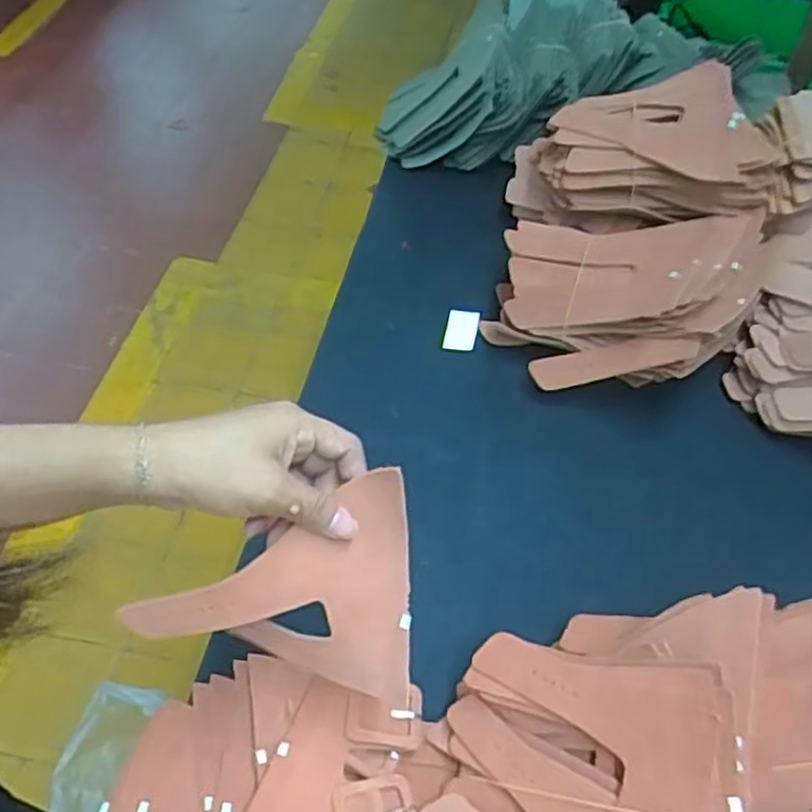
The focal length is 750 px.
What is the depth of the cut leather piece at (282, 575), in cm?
44.1
